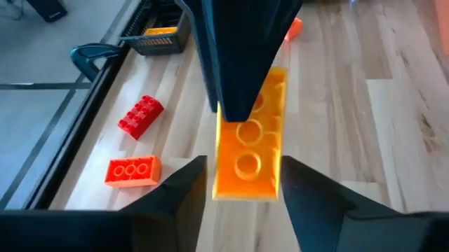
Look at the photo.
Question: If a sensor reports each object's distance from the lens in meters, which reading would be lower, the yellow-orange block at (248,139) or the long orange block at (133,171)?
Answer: The yellow-orange block

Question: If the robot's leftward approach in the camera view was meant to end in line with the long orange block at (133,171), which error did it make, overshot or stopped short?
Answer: Stopped short

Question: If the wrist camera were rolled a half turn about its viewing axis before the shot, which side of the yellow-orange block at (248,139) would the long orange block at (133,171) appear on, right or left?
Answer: Right

